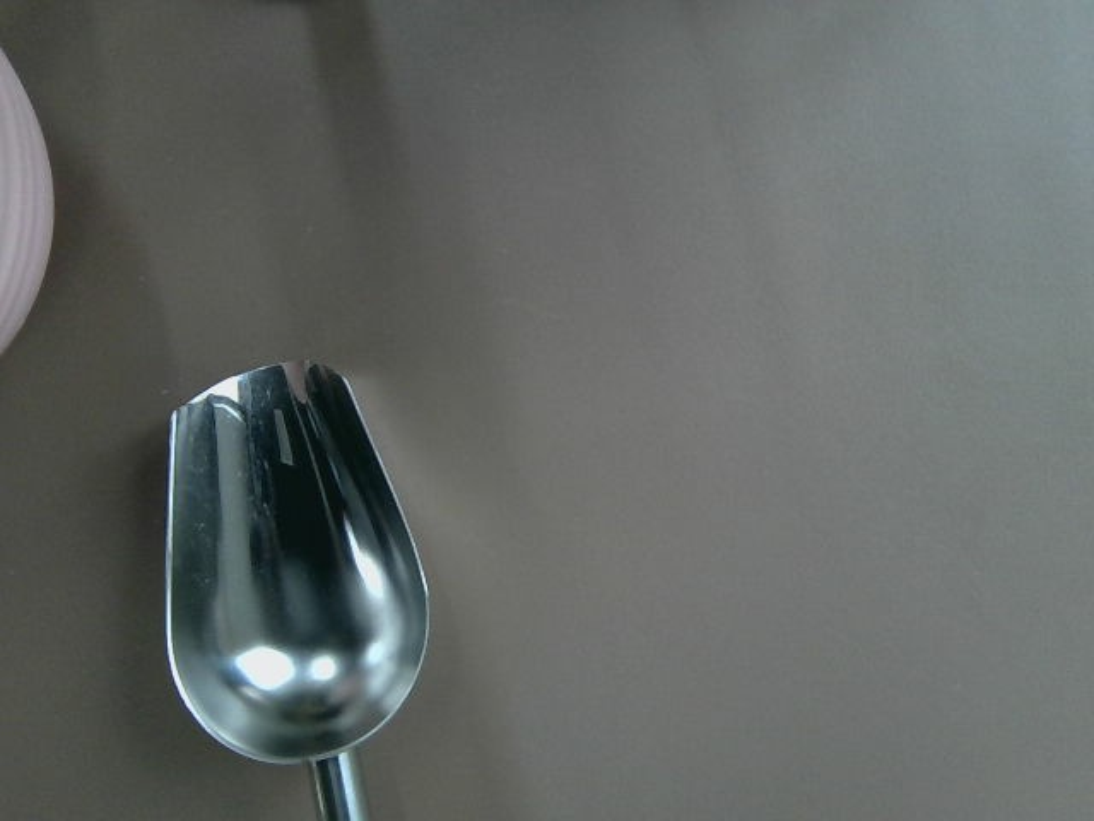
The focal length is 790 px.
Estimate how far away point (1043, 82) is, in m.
0.32
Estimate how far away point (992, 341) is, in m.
0.33
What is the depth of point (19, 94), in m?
0.26
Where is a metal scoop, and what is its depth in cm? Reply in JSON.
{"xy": [298, 599], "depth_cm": 30.7}
